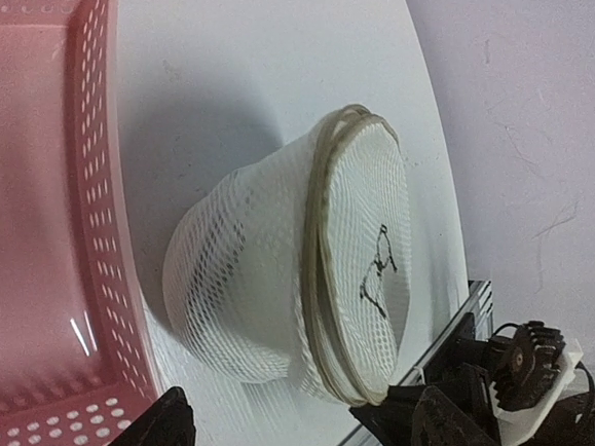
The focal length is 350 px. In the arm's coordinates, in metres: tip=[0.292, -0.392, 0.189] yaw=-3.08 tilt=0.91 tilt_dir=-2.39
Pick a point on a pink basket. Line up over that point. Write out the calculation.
Pink basket: pixel (73, 373)
Going straight down, the gripper lands at: (125, 319)
Gap right in the image ≈ -0.042 m
Gap up in the image ≈ -0.037 m
Image right, in the arm's axes = (cos(yaw), sin(yaw)) = (cos(-3.08), sin(-3.08)) = (-0.998, -0.062)
Image up, in the arm's axes = (-sin(yaw), cos(yaw)) = (0.062, -0.998)
Move = gap right × image right + gap up × image up = -0.042 × (-0.998, -0.062) + (-0.037) × (0.062, -0.998) = (0.040, 0.040) m
New position = tip + move = (0.292, -0.392) + (0.040, 0.040) = (0.332, -0.352) m
Length of the move = √(0.040² + 0.040²) = 0.057 m
Already lined up (within 0.02 m)? 0.057 ≥ 0.02, so no
